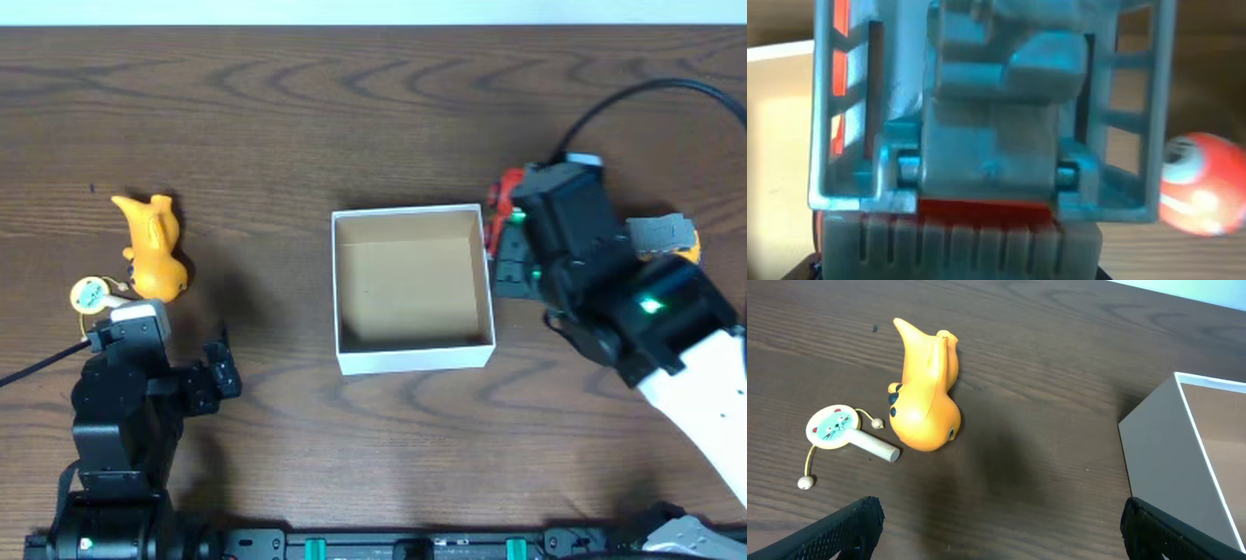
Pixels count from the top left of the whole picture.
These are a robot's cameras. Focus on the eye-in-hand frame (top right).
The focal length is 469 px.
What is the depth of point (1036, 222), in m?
0.073
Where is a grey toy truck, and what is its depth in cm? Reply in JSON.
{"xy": [994, 82], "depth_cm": 6.7}
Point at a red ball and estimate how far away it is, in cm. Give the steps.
Location: (1205, 183)
Edges: (1202, 235), (1221, 137)
Size in pixels = sqrt((1221 - 1202)**2 + (235 - 137)**2) = 100 px
Actual size ~ 5.6 cm
Depth = focal length * actual size / size in pixels = 469 * 5.6 / 100 = 26.3 cm
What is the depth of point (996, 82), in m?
0.067
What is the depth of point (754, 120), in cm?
35.8
